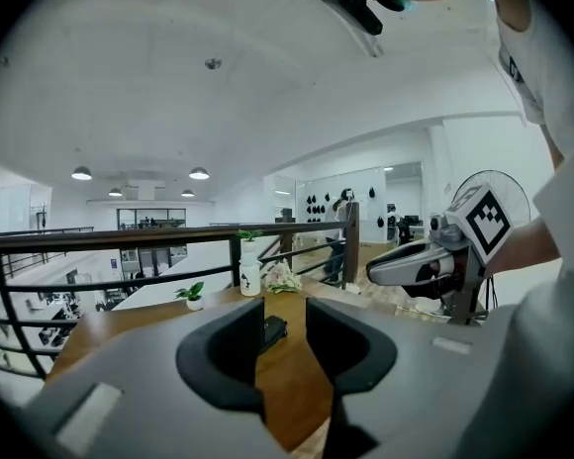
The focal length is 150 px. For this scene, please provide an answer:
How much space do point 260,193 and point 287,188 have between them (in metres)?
1.195

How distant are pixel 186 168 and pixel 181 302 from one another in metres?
5.030

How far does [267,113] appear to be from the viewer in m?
2.592

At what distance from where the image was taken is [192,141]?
298.9cm

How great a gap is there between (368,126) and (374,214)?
7.393 ft

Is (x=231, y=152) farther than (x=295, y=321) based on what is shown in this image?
Yes

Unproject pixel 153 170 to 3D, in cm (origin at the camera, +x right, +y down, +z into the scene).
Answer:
(-420.5, -185.3, 359.0)

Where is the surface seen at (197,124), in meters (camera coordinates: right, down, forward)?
(-1.910, -2.250, 2.495)

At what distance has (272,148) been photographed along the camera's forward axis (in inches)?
110.75

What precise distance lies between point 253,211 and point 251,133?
6.391 ft

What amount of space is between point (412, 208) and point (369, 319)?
4.882 metres

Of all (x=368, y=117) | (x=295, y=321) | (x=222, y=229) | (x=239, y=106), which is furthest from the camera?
(x=239, y=106)

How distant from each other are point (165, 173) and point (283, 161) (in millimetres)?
4088

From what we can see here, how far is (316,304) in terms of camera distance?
0.093m

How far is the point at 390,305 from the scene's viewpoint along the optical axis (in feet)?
1.449

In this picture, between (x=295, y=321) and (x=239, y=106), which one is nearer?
(x=295, y=321)

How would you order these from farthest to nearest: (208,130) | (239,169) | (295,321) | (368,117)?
(239,169)
(208,130)
(368,117)
(295,321)

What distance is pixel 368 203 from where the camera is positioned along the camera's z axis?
338.7cm

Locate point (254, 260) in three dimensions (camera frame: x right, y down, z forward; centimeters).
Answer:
(-12.8, 12.4, 57.8)

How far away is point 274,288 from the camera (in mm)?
618

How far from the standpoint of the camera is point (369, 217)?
337.5cm

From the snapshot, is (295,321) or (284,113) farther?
(284,113)

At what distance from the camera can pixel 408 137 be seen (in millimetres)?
2446
